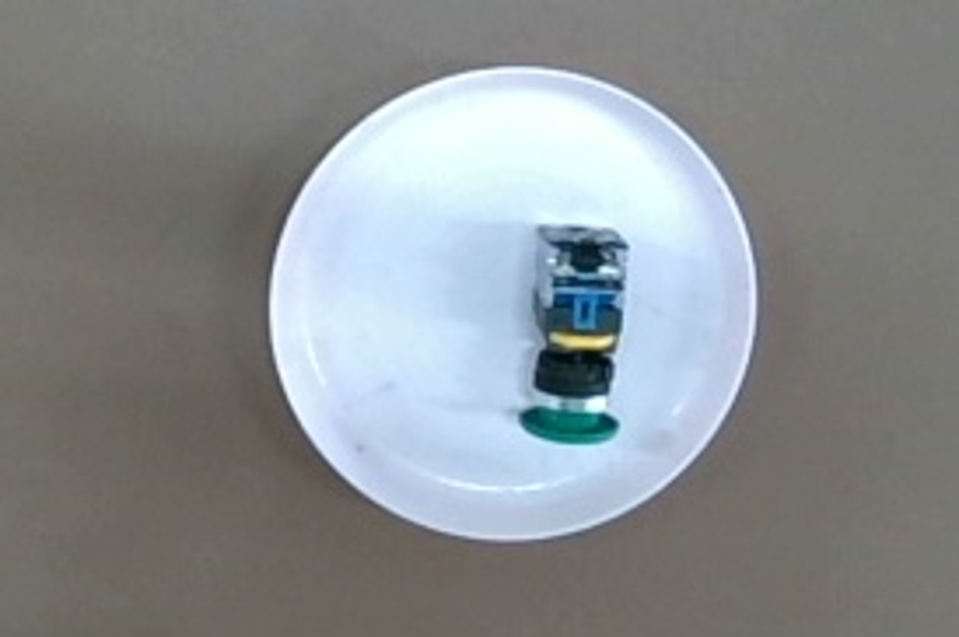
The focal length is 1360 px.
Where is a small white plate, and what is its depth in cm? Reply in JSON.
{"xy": [407, 243], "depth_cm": 52.5}
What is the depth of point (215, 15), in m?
0.52
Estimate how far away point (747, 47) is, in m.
0.52
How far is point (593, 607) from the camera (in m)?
0.56
